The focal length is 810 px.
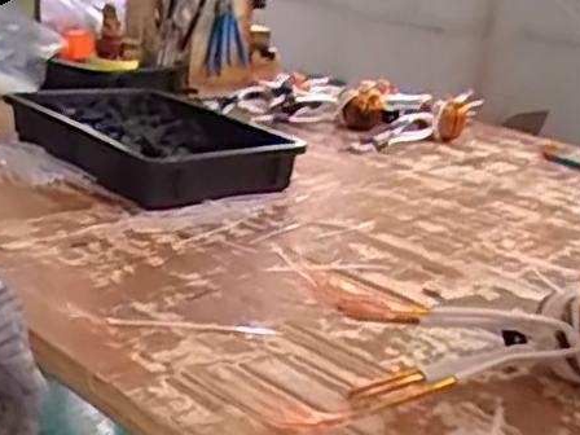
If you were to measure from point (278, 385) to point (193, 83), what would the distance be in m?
1.154

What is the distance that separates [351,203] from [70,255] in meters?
0.396

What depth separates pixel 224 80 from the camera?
5.583ft

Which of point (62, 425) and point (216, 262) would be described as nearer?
point (216, 262)

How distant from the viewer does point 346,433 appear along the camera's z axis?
0.538 m

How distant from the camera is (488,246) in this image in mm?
962

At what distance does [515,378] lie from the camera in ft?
2.110

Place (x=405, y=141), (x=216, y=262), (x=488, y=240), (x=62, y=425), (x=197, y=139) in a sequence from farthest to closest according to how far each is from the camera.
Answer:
(x=62, y=425), (x=405, y=141), (x=197, y=139), (x=488, y=240), (x=216, y=262)

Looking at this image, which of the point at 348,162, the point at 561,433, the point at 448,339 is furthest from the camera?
the point at 348,162

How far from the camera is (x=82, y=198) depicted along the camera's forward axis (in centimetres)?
95.1

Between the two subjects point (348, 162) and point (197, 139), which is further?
point (348, 162)

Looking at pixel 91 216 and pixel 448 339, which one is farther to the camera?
pixel 91 216

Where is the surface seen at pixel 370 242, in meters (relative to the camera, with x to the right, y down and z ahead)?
(0.091, 0.028, 0.918)

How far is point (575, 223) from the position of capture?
3.588ft

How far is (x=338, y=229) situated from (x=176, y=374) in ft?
1.361

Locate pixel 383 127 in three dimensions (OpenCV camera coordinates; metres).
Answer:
(0.167, -0.160, 1.446)

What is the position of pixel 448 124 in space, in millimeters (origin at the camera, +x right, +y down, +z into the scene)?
(301, -176, 1542)

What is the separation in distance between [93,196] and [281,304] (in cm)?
32.5

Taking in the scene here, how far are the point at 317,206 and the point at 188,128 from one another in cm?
26.0

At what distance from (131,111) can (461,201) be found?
0.505m

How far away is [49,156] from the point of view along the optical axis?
1053 millimetres

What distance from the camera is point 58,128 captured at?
41.46 inches

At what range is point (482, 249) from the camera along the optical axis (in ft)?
3.122
